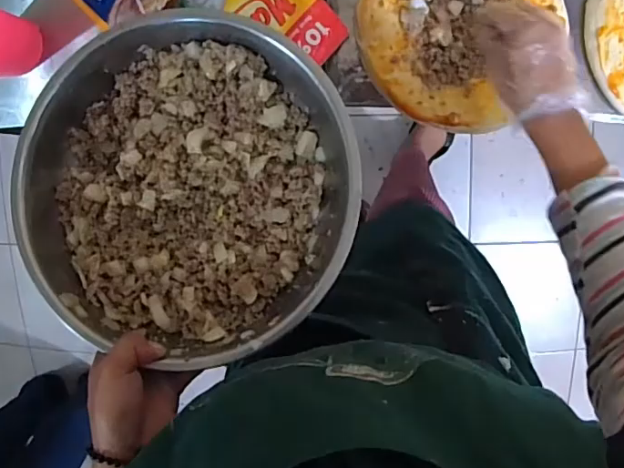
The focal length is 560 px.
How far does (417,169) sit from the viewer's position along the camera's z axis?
0.997 m

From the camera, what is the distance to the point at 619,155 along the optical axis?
116.9 centimetres

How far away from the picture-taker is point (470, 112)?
50.1cm

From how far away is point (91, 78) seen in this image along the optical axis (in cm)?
42.1

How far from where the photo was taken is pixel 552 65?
0.388 metres

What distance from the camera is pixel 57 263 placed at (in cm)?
41.1

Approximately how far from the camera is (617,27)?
1.522 feet

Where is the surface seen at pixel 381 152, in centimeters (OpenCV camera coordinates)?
(15.2, -17.9, 121.1)

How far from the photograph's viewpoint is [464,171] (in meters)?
1.199

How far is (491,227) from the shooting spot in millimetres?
1263
